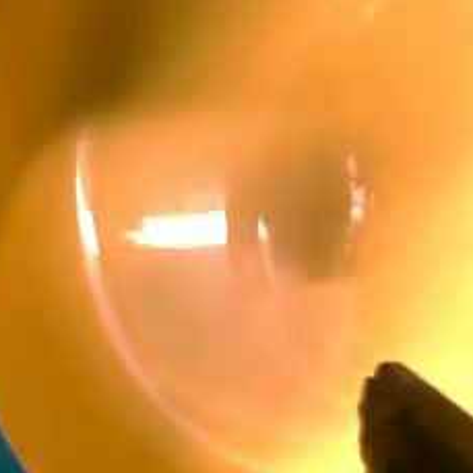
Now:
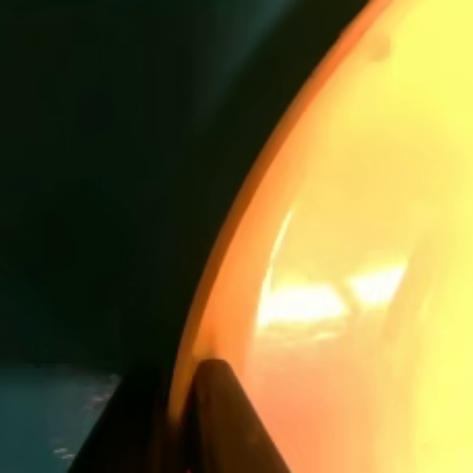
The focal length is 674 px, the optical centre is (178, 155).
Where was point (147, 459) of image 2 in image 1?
on the gripper
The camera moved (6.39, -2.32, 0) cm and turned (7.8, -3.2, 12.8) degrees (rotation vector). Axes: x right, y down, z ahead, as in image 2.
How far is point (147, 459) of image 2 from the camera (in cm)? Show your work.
Match in image 1: it moves with the camera, so can't triangulate
Estimated depth ≈ 6.7 cm
